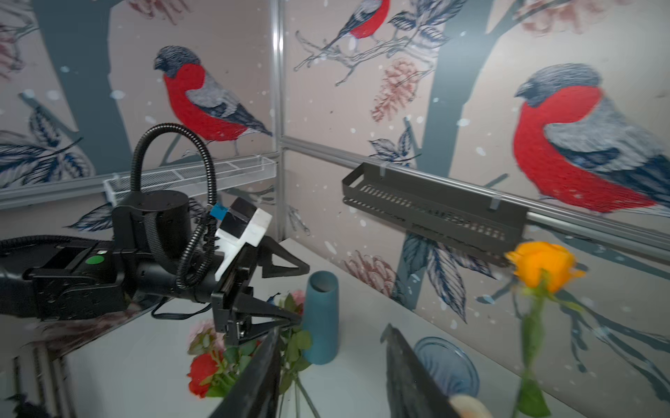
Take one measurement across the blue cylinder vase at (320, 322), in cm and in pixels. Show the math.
True size ≈ 21.9 cm
Endpoints: (320, 271), (320, 364)
Apparent size = 364 − 271 = 93 px
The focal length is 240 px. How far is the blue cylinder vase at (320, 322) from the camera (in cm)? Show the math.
Distance from the camera = focal length × true size ÷ apparent size = 240 × 21.9 ÷ 93 = 56.5 cm
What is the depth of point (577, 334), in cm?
52.4
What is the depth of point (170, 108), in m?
0.646
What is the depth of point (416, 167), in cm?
66.2
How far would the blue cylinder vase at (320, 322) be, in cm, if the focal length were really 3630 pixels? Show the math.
Distance from the camera = focal length × true size ÷ apparent size = 3630 × 21.9 ÷ 93 = 854.8 cm
